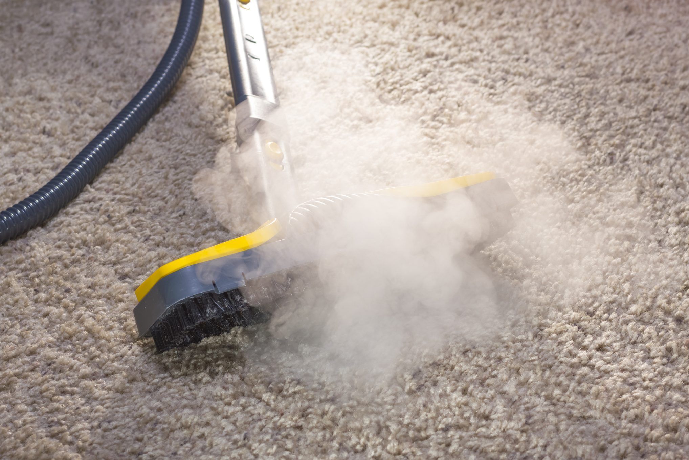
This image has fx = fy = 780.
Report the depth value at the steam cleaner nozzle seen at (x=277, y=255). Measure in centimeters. ~54.9cm.
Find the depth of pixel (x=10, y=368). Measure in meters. ~0.576m.
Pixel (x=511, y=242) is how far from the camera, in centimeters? ~64.3cm.
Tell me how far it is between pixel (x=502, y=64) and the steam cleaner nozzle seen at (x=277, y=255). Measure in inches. ~15.0in.
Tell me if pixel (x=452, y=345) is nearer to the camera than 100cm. Yes.
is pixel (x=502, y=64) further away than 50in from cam No.
